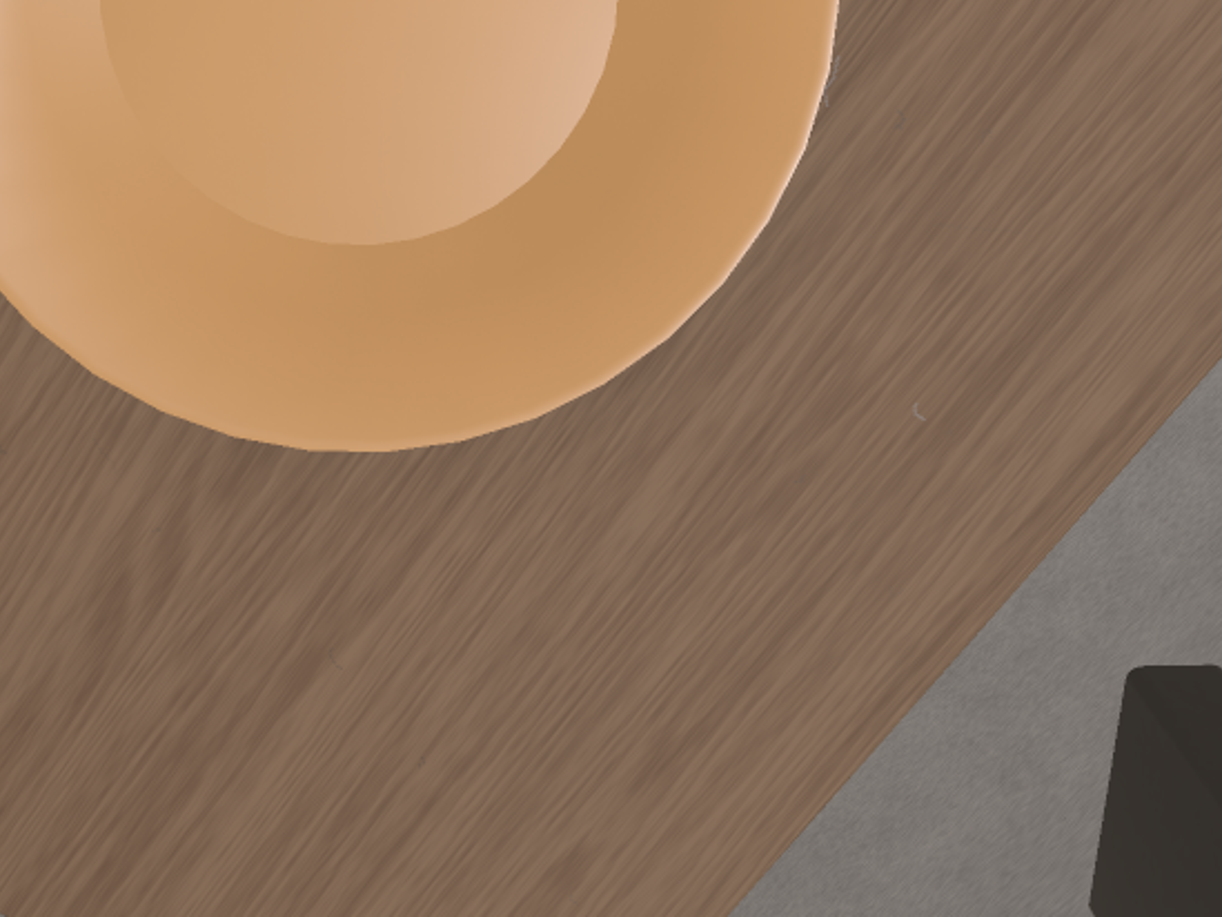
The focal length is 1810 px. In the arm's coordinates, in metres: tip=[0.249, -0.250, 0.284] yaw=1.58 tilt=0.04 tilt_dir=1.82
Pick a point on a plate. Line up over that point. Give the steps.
Plate: pixel (357, 110)
Going straight down, the gripper lands at: (376, 14)
Gap right in the picture ~ -0.004 m
Gap up in the picture ~ -0.020 m
Picture right, in the arm's axes = (cos(yaw), sin(yaw)) = (cos(1.58), sin(1.58)) = (-0.009, 1.000)
Picture up, in the arm's axes = (-sin(yaw), cos(yaw)) = (-1.000, -0.009)
Move = gap right * picture right + gap up * picture up = -0.004 * (-0.009, 1.000) + (-0.020) * (-1.000, -0.009) = (0.020, -0.004) m
New position = tip + move = (0.249, -0.250) + (0.020, -0.004) = (0.269, -0.254) m
Length of the move = sqrt(0.020**2 + (-0.004)**2) = 0.02040 m
Lined up before moving (within 0.02 m)? 0.02040 >= 0.02, so no
